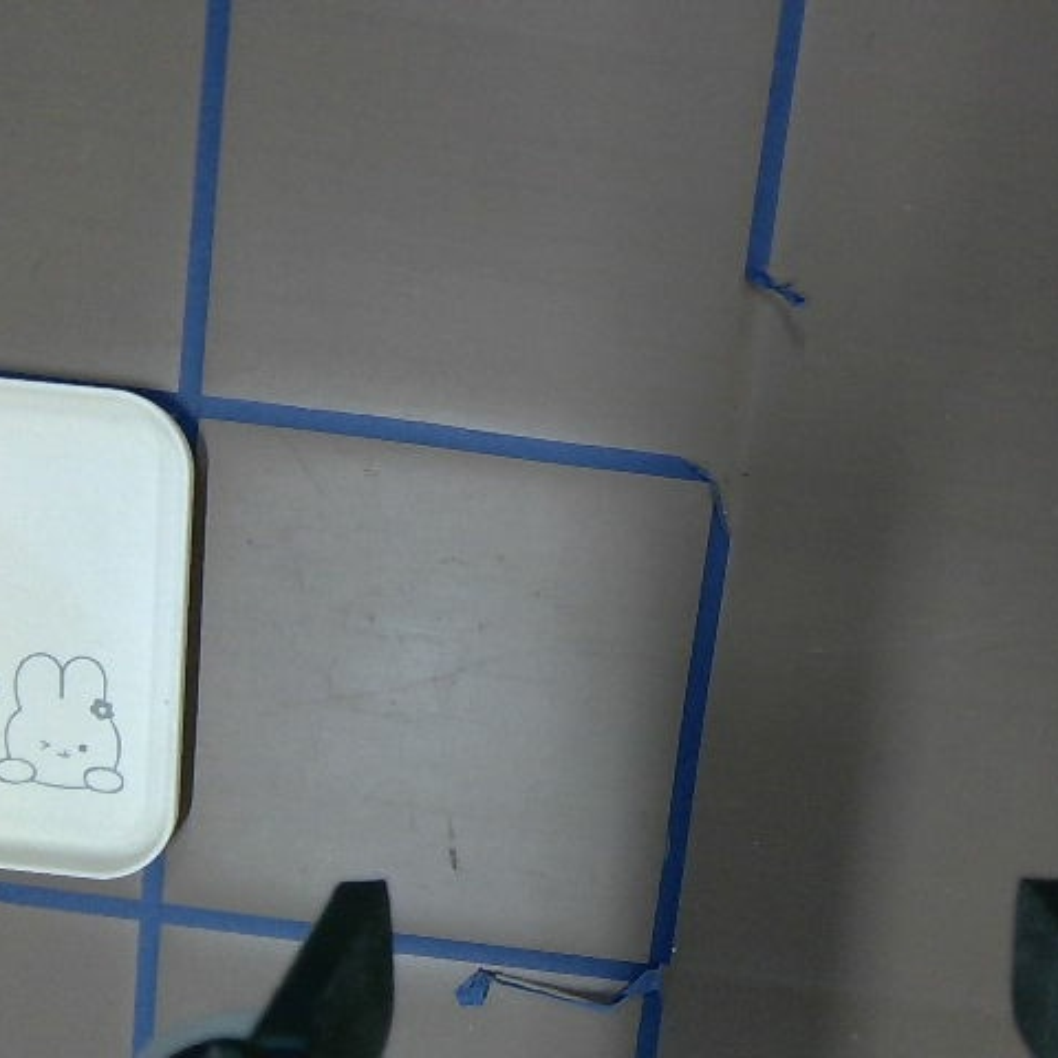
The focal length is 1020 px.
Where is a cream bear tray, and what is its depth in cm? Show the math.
Pixel: (58, 486)
Edge pixels: (58, 386), (58, 871)
Apparent size = 871 - 386 = 485 px
Actual size ≈ 22.8 cm
Distance = focal length × actual size / apparent size = 1020 × 22.8 / 485 = 48.0 cm
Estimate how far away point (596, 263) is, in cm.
44.4
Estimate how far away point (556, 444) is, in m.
0.45
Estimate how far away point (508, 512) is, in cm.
45.8
